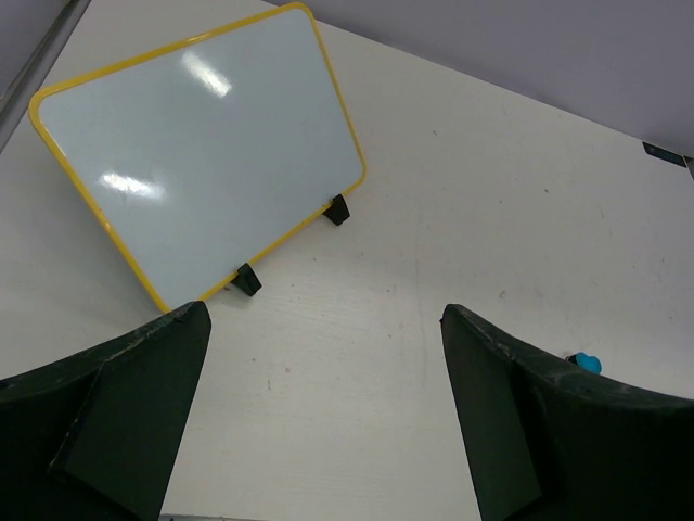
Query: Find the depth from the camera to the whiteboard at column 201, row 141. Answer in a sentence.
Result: The camera's distance to the whiteboard at column 201, row 141 comes out to 39.2cm.
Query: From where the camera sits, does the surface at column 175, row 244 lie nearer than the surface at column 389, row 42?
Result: Yes.
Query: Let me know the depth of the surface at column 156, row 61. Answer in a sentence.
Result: The depth at the surface at column 156, row 61 is 35.8cm.
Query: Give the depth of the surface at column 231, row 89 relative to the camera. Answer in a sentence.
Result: The surface at column 231, row 89 sits 40.4cm from the camera.
